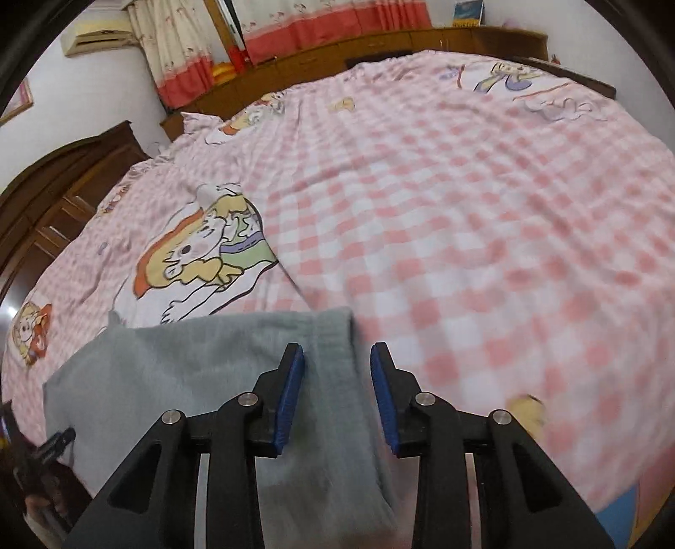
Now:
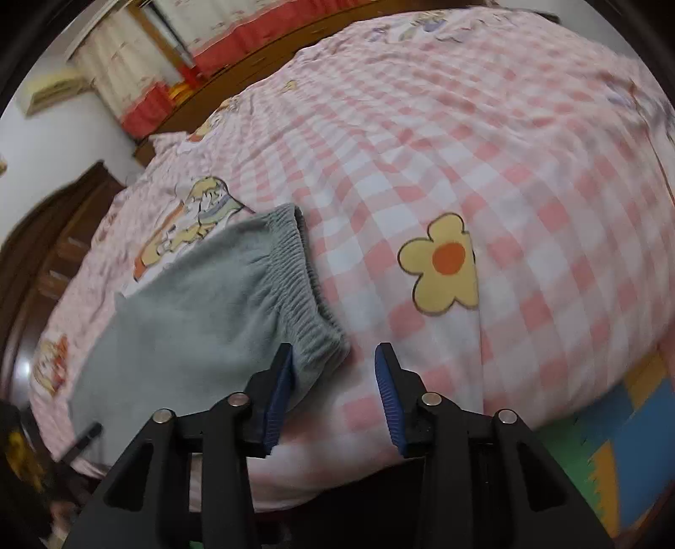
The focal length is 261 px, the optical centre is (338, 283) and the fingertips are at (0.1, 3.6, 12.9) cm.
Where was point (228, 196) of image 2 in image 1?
[260, 236]
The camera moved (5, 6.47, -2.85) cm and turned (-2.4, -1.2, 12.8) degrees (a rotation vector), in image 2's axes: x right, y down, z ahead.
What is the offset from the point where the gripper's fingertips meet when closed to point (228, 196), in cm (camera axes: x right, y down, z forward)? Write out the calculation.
Match in image 1: (260, 236)
Lens distortion: too large to triangulate
Depth by eye: about 28.9 cm
Right of the camera: about -13.6 cm
Down from the camera: about -10.7 cm
Offset = (right, down, depth) - fingertips = (-13.6, -10.7, 28.9) - (0.1, 3.6, 12.9) = (-13.7, -14.3, 16.0) cm
Between the fingers? no
